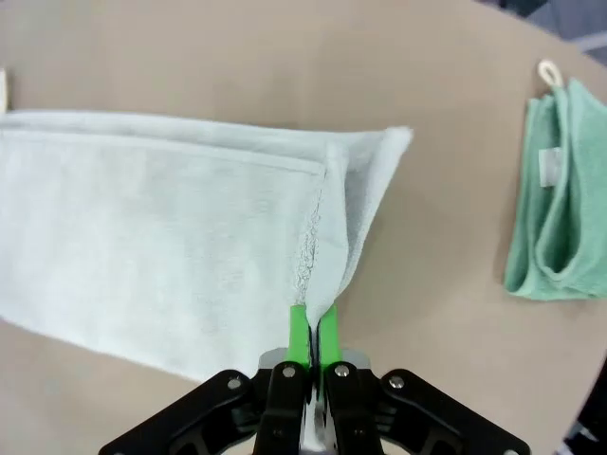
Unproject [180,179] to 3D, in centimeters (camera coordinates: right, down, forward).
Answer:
(-7.8, -3.5, 20.6)

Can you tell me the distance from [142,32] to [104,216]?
0.13 m

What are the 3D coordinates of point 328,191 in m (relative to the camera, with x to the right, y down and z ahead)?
(0.009, -0.017, 0.132)

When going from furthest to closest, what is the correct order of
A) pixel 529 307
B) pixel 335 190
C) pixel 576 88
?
1. pixel 529 307
2. pixel 576 88
3. pixel 335 190

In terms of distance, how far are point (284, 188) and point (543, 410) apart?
1.346ft

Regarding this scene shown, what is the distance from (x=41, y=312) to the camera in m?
0.23

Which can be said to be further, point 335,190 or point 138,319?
point 138,319

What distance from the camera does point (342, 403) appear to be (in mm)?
86

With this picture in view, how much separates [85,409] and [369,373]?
309 millimetres

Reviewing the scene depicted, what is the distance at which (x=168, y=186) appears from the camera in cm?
20.7

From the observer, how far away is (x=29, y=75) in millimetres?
187

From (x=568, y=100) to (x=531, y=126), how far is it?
42mm

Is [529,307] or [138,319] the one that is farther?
[529,307]

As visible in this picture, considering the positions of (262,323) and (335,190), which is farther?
(262,323)

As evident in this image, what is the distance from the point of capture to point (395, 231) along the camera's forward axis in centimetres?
23.9

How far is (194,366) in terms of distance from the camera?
9.10 inches

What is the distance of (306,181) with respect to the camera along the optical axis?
0.671 feet

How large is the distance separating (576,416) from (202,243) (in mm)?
539

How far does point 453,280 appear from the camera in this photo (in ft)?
0.83

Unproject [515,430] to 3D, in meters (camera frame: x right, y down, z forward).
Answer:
(0.256, 0.239, 0.314)

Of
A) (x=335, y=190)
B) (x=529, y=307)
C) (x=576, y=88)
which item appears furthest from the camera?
(x=529, y=307)

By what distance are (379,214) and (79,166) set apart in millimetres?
219

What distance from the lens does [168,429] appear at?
0.256 ft
